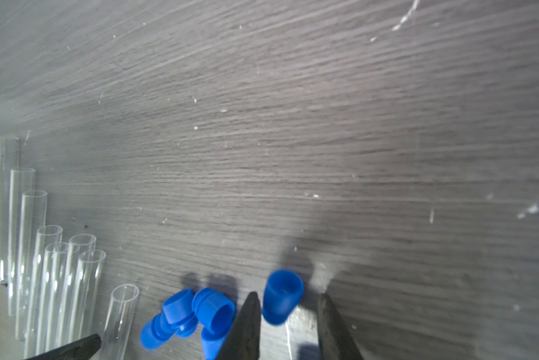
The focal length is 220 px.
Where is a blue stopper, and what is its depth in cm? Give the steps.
Pixel: (286, 286)
Opposite edges: (265, 289), (296, 305)
Span in pixels = √((296 - 265)² + (305 - 289)²) = 35 px
Real span ≈ 1.4 cm
Depth = focal length × real span / span in pixels = 220 × 1.4 / 35 = 8.8 cm
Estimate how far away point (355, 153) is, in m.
0.09
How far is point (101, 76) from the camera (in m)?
0.17
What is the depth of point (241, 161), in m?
0.11
